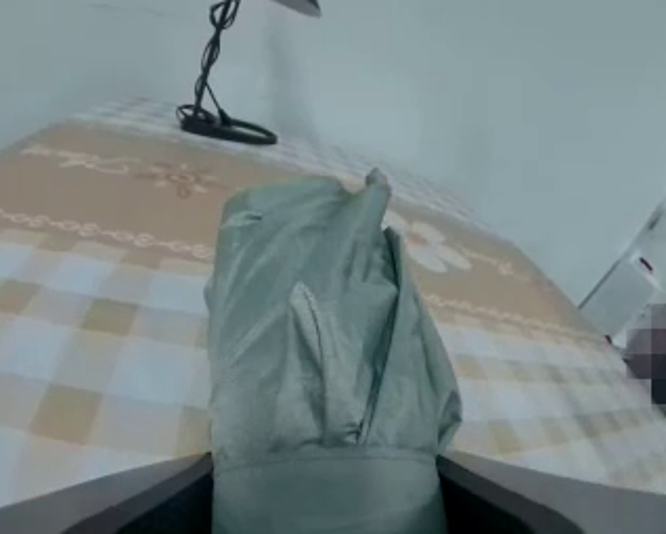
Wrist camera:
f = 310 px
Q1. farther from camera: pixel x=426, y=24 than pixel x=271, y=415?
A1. Yep.

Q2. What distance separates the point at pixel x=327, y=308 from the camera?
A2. 10.0cm.

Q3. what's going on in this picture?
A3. a gripper is at a bundle of folded fabric over a patterned tablecloth, with a lamp-like stand near the wall behind it.

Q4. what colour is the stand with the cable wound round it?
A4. it's black.

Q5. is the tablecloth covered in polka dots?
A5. no, it has a checked pattern with a flowery band.

